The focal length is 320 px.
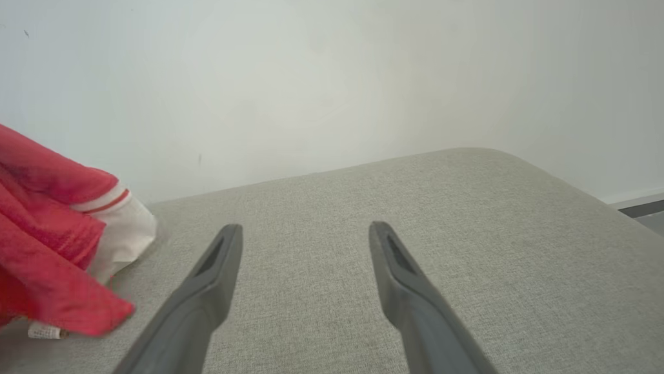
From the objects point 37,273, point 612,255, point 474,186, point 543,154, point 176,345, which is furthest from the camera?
point 543,154

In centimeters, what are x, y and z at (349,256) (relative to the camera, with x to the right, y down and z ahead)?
(1.5, 5.8, 26.1)

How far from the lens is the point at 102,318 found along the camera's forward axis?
205 millimetres

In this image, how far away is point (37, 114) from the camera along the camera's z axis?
49.7 cm

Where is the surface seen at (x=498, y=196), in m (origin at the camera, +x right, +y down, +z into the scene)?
(0.173, 0.011, 0.334)

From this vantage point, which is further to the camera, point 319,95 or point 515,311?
point 319,95

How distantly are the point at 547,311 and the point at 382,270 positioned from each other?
6.91 inches

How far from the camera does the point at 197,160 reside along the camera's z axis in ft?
1.854

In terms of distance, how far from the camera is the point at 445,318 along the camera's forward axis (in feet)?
0.231

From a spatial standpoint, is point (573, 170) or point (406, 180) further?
point (573, 170)

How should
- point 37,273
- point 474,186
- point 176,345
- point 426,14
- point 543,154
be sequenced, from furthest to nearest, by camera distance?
point 543,154 > point 426,14 > point 474,186 > point 37,273 > point 176,345

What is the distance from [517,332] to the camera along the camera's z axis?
18.7cm

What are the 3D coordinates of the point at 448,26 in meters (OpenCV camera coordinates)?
(0.189, -0.258, 0.546)

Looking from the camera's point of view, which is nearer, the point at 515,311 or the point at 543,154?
the point at 515,311

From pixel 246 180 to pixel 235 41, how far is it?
229mm

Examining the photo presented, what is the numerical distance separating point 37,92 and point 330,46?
0.477 meters

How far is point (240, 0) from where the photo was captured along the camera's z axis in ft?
1.611

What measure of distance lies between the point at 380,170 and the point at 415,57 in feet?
0.788

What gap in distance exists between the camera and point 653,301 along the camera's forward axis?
0.644 ft

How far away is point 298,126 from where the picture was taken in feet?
1.871

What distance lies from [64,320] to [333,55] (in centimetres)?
49.5

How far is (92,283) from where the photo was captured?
20.8 cm
